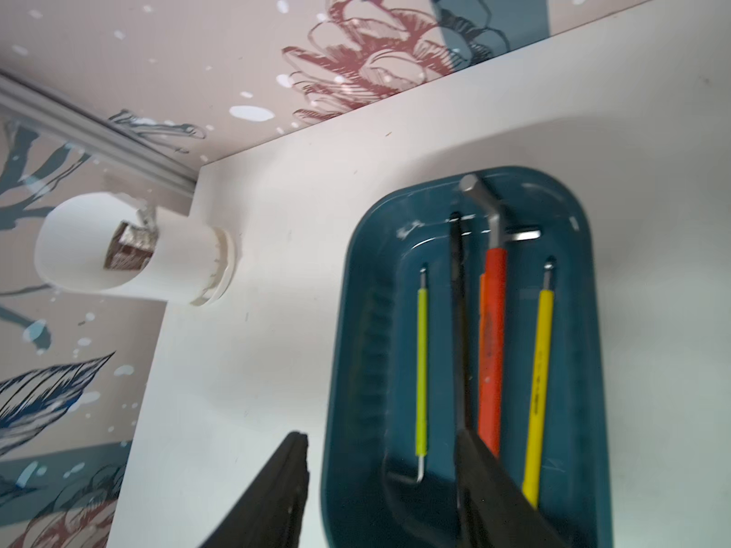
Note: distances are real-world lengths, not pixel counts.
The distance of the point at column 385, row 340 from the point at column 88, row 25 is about 45.3 cm.
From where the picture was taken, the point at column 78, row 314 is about 50.4 cm away.
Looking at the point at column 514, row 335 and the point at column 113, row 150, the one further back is the point at column 113, row 150.
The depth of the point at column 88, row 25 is 34.8 cm.
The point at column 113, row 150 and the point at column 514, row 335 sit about 64.2 cm from each other.
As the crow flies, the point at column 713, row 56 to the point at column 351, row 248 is 27.1 cm.
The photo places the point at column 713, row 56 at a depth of 19.2 cm.
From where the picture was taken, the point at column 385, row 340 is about 27.2 cm away.
